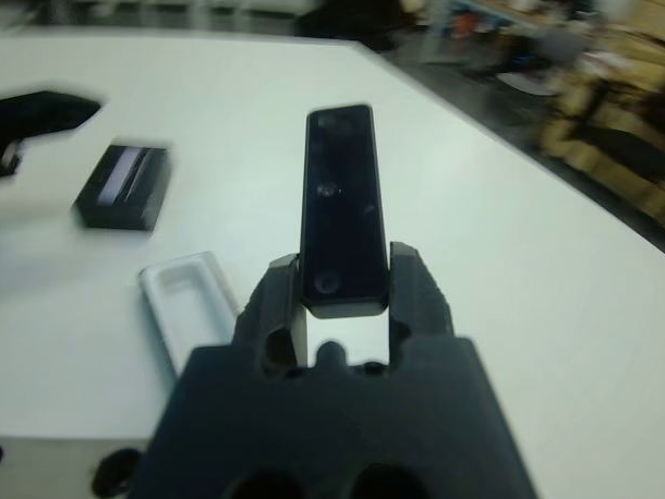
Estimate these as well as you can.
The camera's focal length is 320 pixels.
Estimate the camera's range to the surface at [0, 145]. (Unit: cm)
Close to 21.9 cm.
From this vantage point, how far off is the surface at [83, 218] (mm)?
I'd estimate 267 mm.
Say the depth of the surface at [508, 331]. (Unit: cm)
It's about 27.1 cm away.
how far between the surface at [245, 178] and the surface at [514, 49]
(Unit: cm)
Somewhere around 342.1 cm.
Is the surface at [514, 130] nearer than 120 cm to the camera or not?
Nope
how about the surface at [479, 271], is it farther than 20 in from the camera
Nope
